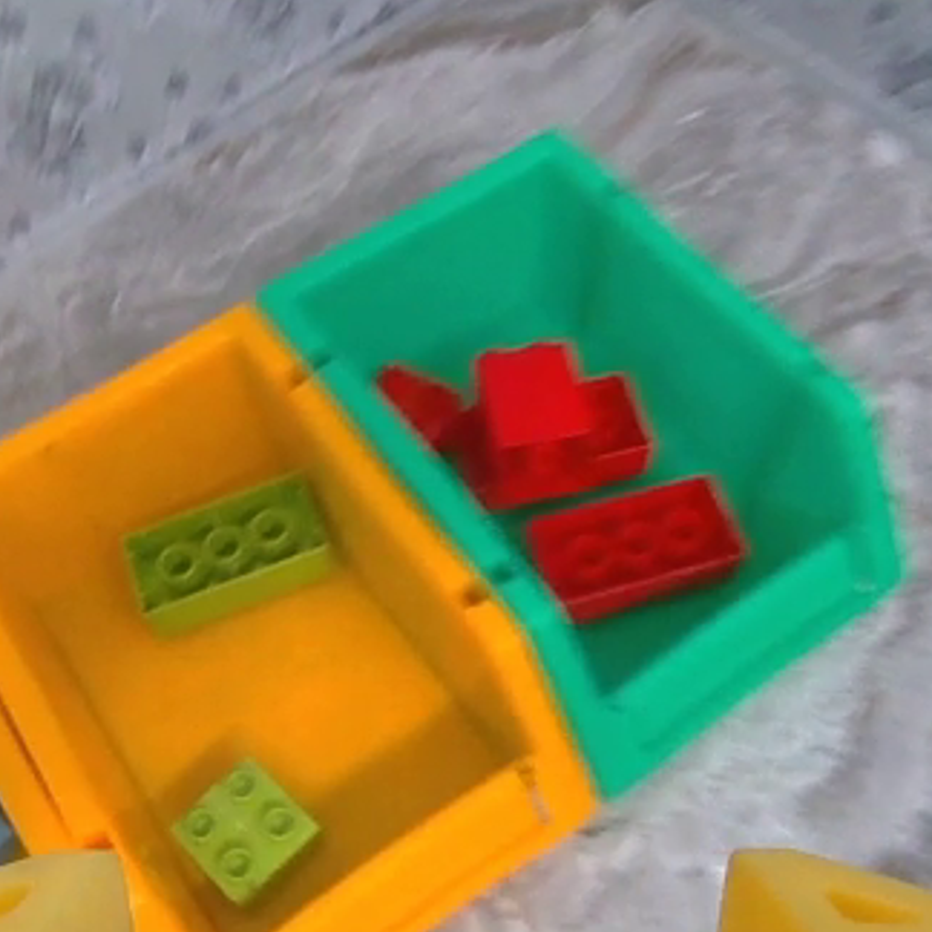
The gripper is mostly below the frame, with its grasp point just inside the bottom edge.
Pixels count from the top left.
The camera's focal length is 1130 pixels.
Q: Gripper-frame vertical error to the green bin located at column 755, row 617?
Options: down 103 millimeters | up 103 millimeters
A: down 103 millimeters
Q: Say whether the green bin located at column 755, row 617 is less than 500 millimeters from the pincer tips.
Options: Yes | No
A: Yes
